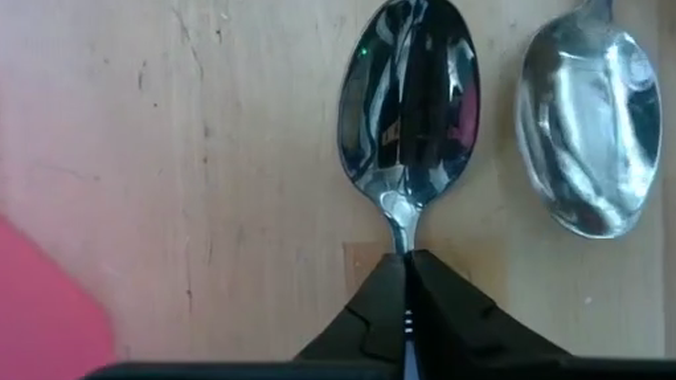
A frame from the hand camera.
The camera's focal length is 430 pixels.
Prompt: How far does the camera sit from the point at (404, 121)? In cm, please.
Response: 8.9

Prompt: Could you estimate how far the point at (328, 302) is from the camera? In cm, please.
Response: 10.3

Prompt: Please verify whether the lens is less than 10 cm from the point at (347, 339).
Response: Yes.

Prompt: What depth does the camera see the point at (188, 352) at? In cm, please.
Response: 10.4

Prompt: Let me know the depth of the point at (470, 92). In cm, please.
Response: 8.8

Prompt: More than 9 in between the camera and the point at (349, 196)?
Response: No.

